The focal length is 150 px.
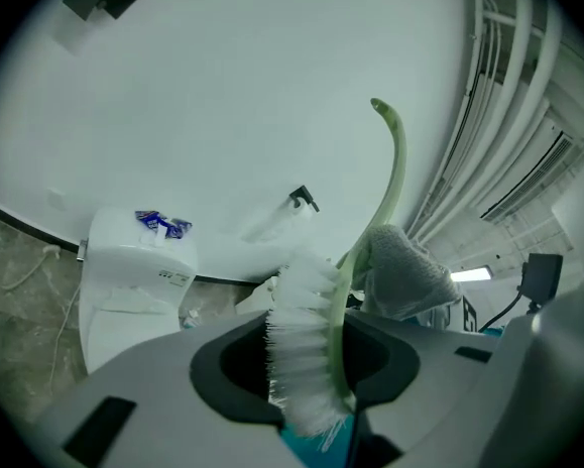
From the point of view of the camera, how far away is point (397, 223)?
7.134ft

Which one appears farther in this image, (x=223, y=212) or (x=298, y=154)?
(x=223, y=212)

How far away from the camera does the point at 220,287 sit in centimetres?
133.0

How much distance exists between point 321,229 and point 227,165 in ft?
3.105

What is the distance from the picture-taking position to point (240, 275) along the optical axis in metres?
1.395

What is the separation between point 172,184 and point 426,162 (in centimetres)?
192.6

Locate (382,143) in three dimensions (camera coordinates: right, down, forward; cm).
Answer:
(54.6, -55.7, 76.2)

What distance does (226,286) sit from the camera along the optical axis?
1402mm

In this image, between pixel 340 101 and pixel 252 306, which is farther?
pixel 252 306

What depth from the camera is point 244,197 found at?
0.721 m

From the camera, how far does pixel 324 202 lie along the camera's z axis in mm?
1018

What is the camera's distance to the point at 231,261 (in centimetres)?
113.5

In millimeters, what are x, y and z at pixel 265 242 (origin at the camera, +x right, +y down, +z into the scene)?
(-194, 63, 1117)

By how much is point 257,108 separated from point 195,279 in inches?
49.37

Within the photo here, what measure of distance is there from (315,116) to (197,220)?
715 millimetres

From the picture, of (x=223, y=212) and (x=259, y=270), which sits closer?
(x=223, y=212)

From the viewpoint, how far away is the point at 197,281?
1.157m
